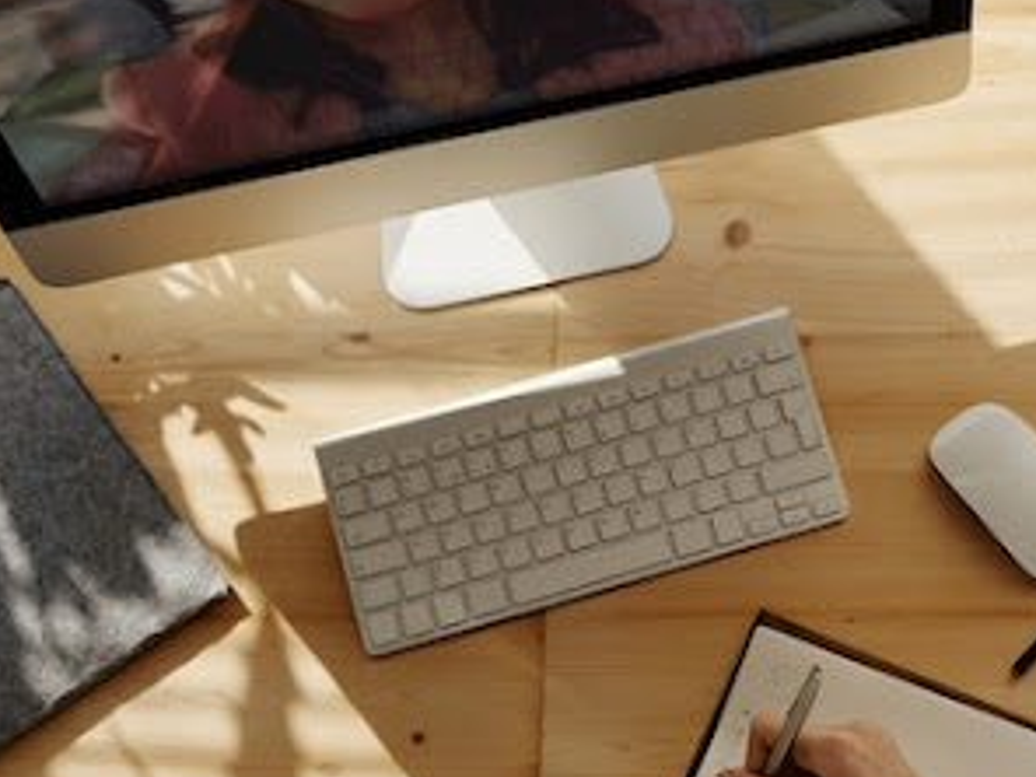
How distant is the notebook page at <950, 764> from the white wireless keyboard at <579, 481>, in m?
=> 0.26
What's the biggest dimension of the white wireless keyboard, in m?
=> 0.27
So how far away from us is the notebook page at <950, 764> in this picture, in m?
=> 1.25
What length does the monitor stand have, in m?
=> 0.17
